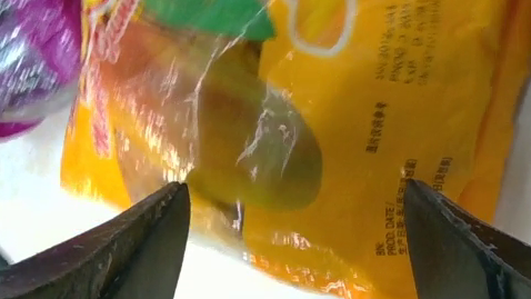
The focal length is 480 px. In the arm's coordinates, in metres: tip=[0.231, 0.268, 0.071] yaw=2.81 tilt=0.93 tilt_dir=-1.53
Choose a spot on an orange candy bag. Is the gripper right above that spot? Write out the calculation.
Orange candy bag: at (371, 55)
Going straight down, the gripper lands at: (296, 191)
Error right in the picture ~ 0.024 m
Error up in the picture ~ 0.041 m
Picture right, in the arm's axes = (cos(yaw), sin(yaw)) = (cos(2.81), sin(2.81)) = (-0.946, 0.326)
Picture up, in the arm's axes = (-sin(yaw), cos(yaw)) = (-0.326, -0.946)
Move = error right * picture right + error up * picture up = 0.024 * (-0.946, 0.326) + 0.041 * (-0.326, -0.946) = (-0.036, -0.031) m
Target = tip + move = (0.231, 0.268) + (-0.036, -0.031) = (0.195, 0.237) m
Length of the move = sqrt((-0.036)**2 + (-0.031)**2) = 0.048 m
Lined up (within 0.02 m)? 0.048 >= 0.02, so no
